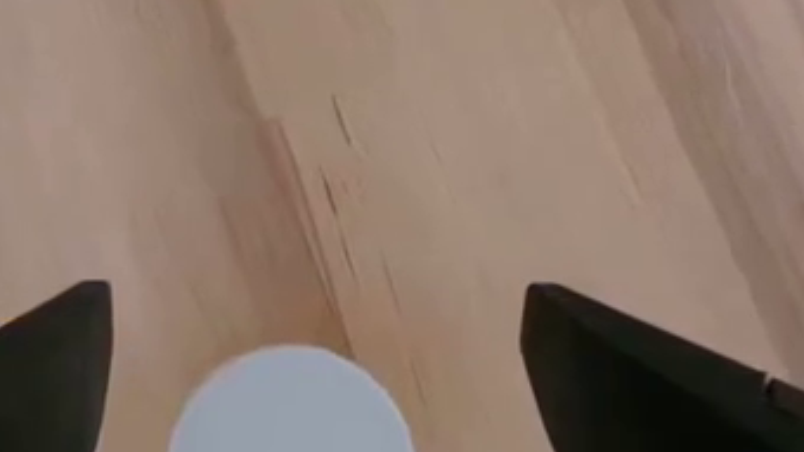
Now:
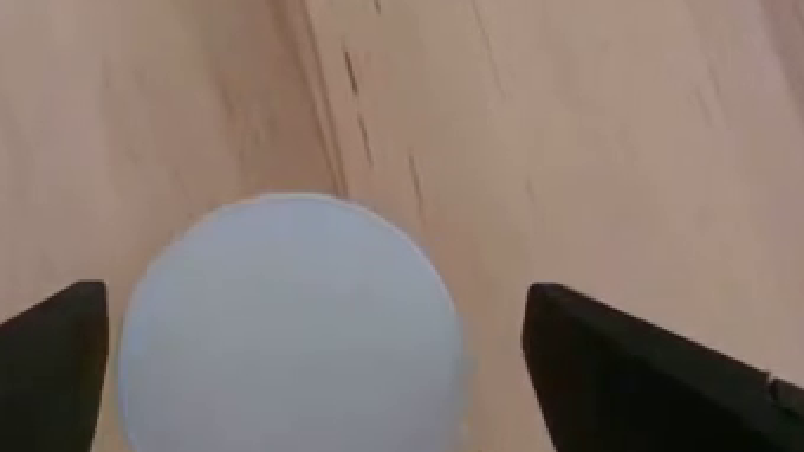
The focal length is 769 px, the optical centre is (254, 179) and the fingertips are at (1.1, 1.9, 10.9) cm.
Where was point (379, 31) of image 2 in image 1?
[351, 160]
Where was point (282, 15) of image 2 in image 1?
[271, 156]
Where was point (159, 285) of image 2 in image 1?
[198, 413]
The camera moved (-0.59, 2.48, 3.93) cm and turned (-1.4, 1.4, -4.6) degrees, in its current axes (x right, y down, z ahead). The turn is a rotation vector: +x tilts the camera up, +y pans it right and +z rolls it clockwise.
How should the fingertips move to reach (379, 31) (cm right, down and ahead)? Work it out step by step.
In image 1: (351, 160)
Lens distortion: small
Corrected for the turn = (351, 160) rotated by (1.4, -1.4, 4.6) degrees = (334, 148)
Parallax in y = 148 − 31 = 117 px
Pixels from centre = 148 − 179 = -31 px
Depth = (focal length × move down − pixels from centre × move ahead) ÷ parallax = (769 × 2.48 − (-31) × 3.93) ÷ 117 = (1907.12 − (-121.83)) ÷ 117 = 2028.95 ÷ 117 = 17.3 cm
Right of the camera = (x − centre x) × depth ÷ focal length = (379 − 254) × 17.3 ÷ 769 = 2.8 cm
Down from the camera = (y − centre y) × depth ÷ focal length = (31 − 179) × 17.3 ÷ 769 = -3.3 cm
Offset = (right, down, depth) − fingertips = (2.8, -3.3, 17.3) − (1.1, 1.9, 10.9) = (1.7, -5.2, 6.4) cm
If I closed now, would that point be between the fingertips? no
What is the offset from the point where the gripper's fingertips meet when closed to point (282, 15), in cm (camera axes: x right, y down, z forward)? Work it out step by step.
In image 1: (271, 156)
Lens distortion: small
Corrected for the turn = (271, 156) rotated by (1.4, -1.4, 4.6) degrees = (255, 138)
Parallax in y = 138 − 15 = 123 px
Pixels from centre = 138 − 179 = -41 px
Depth = (focal length × move down − pixels from centre × move ahead) ÷ parallax = (769 × 2.48 − (-41) × 3.93) ÷ 123 = (1907.12 − (-161.13)) ÷ 123 = 2068.25 ÷ 123 = 16.8 cm
Right of the camera = (x − centre x) × depth ÷ focal length = (282 − 254) × 16.8 ÷ 769 = 0.6 cm
Down from the camera = (y − centre y) × depth ÷ focal length = (15 − 179) × 16.8 ÷ 769 = -3.6 cm
Offset = (right, down, depth) − fingertips = (0.6, -3.6, 16.8) − (1.1, 1.9, 10.9) = (-0.5, -5.5, 5.9) cm
If I closed now, would that point be between the fingertips? no
